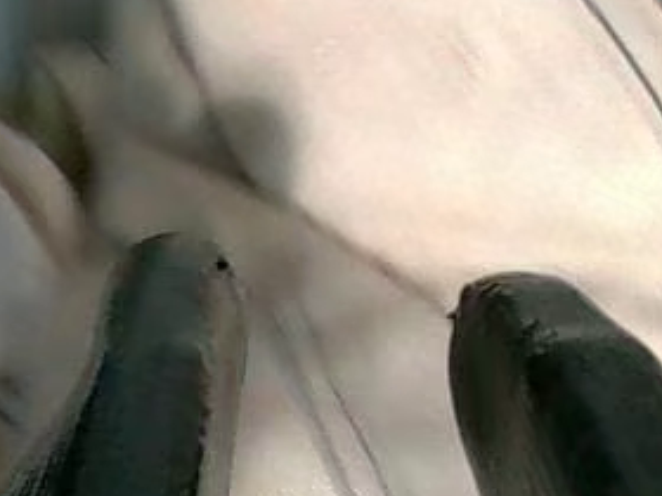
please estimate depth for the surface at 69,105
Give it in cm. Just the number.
20.5
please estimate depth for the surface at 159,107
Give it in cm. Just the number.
19.9
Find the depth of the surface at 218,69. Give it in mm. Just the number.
196
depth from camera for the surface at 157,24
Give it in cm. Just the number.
20.0
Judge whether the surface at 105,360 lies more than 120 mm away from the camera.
no
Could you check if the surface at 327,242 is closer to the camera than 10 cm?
no
